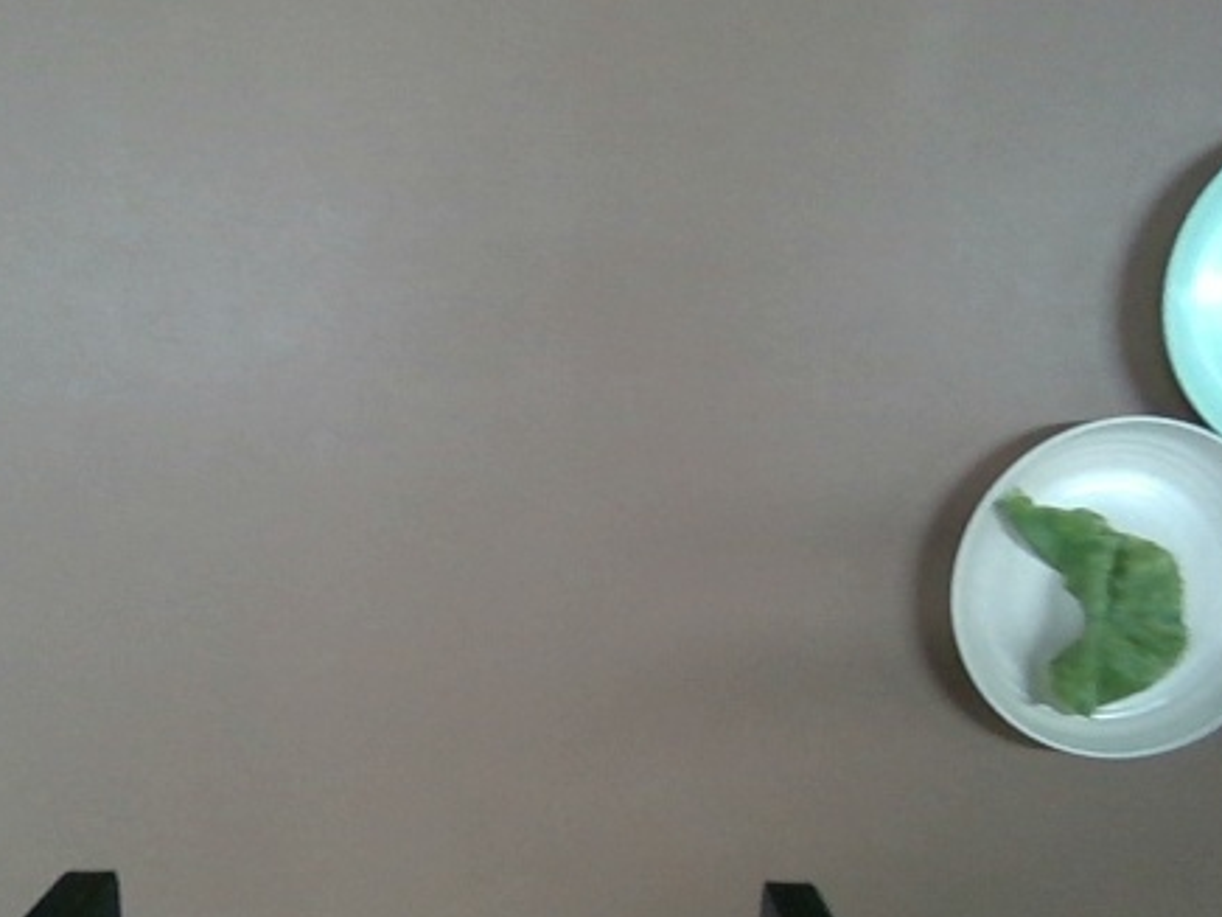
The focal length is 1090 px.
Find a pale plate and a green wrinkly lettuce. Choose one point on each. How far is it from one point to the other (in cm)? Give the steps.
Pale plate: pixel (1158, 478), depth ≈ 62.4 cm
Green wrinkly lettuce: pixel (1122, 576), depth ≈ 62.6 cm
Offset across the image ≈ 6.0 cm
Depth offset = 62.6 − 62.4 = 0.2 cm
Total distance = √(offset across the image² + depth offset²) = √(6.0² + 0.2²) = 6.0 cm
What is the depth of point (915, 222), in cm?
61.9
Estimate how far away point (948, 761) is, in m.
0.659
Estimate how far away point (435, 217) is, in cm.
62.4
